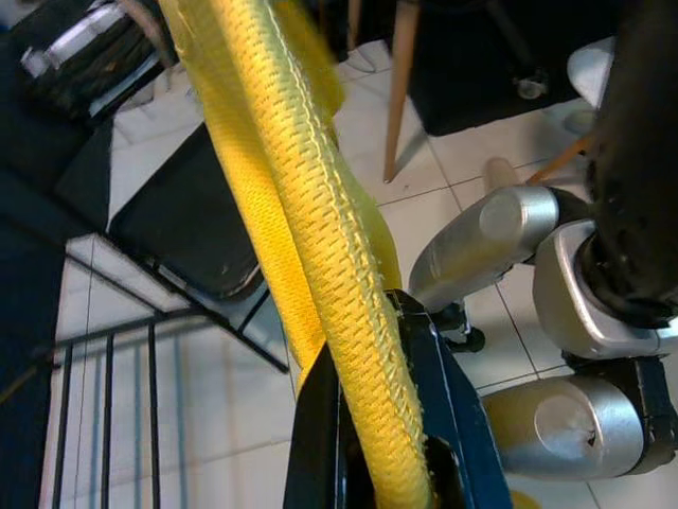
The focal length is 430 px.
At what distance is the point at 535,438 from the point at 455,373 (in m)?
0.377

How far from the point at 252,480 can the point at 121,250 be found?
1.749 ft

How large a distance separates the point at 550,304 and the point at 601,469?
0.140 m

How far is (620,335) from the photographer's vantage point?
33.1 centimetres

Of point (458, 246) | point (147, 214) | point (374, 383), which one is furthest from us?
point (147, 214)

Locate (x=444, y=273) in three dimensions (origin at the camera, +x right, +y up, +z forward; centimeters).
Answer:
(14.0, -2.5, 58.8)

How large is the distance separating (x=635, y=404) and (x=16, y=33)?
0.874 metres

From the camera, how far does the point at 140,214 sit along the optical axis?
2.689 ft

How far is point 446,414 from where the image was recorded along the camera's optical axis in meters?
0.064

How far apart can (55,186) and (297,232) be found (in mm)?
739

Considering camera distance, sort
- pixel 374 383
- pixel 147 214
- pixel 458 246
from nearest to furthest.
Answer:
pixel 374 383 → pixel 458 246 → pixel 147 214

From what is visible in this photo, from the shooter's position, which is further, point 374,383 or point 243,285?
point 243,285

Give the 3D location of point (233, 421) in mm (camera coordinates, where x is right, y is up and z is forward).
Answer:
(-242, -373, 957)

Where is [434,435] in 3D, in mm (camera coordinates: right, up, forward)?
(13, -26, 61)

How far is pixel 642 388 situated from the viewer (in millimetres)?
348

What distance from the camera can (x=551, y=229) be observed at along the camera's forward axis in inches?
17.50

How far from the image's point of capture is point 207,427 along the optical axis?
0.961 metres

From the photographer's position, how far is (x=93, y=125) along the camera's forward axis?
67.6 centimetres

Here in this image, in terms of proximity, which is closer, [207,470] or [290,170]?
[290,170]

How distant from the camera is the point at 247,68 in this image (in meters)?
0.060

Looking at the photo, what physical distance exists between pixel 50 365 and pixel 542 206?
4.039 ft

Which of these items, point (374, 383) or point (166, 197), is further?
point (166, 197)

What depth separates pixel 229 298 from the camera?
707mm
